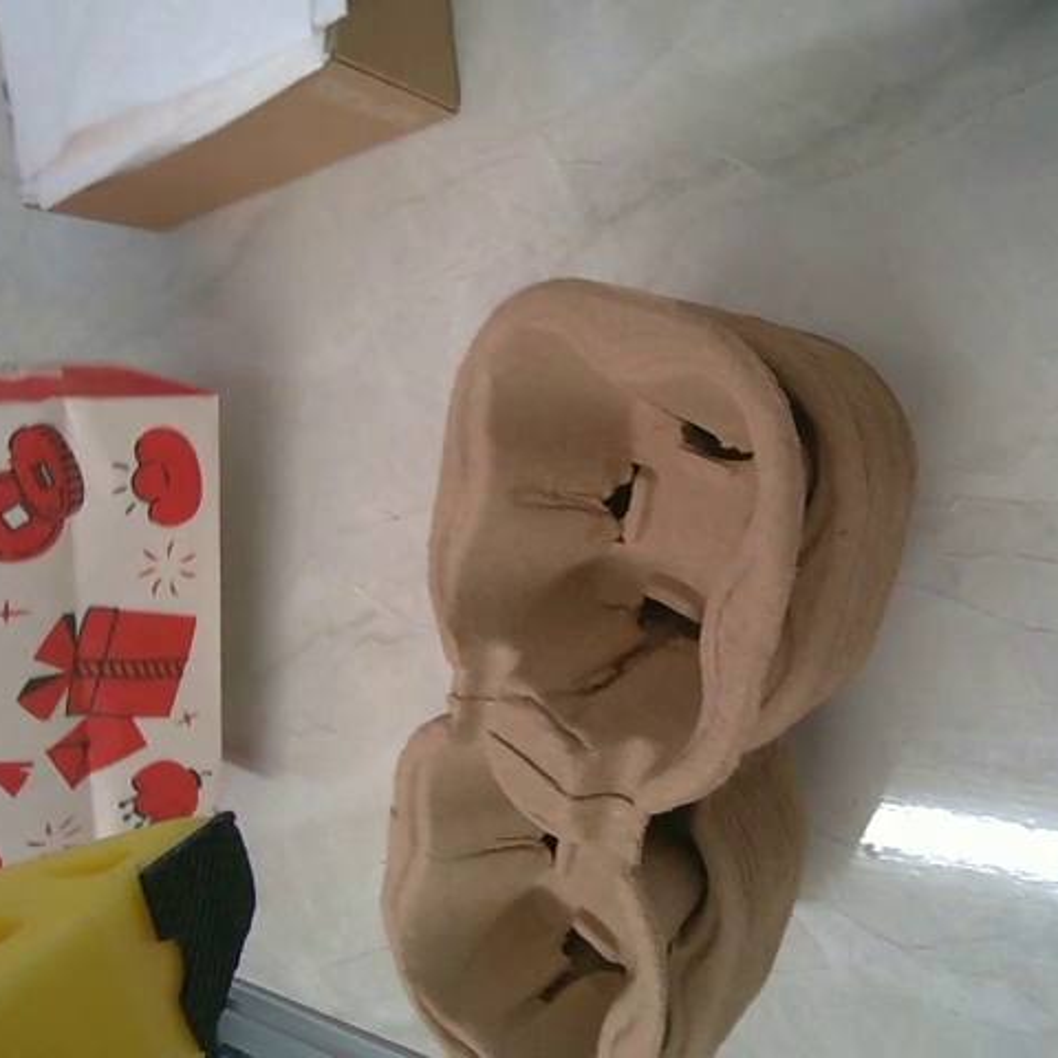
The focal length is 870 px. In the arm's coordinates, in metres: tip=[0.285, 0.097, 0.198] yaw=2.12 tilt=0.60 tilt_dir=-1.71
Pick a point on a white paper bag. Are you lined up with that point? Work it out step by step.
White paper bag: at (82, 594)
Spot straight below the gripper: (953, 594)
Offset right in the picture ≈ -0.339 m
Offset up in the picture ≈ -0.010 m
Picture right, in the arm's axes = (cos(yaw), sin(yaw)) = (cos(2.12), sin(2.12)) = (-0.522, 0.853)
Picture up, in the arm's axes = (-sin(yaw), cos(yaw)) = (-0.853, -0.522)
Move = offset right × picture right + offset up × picture up = -0.339 × (-0.522, 0.853) + (-0.010) × (-0.853, -0.522) = (0.185, -0.284) m
New position = tip + move = (0.285, 0.097) + (0.185, -0.284) = (0.470, -0.187) m
Length of the move = √(0.185² + (-0.284)²) = 0.339 m
Lined up (within 0.02 m)? 0.339 ≥ 0.02, so no
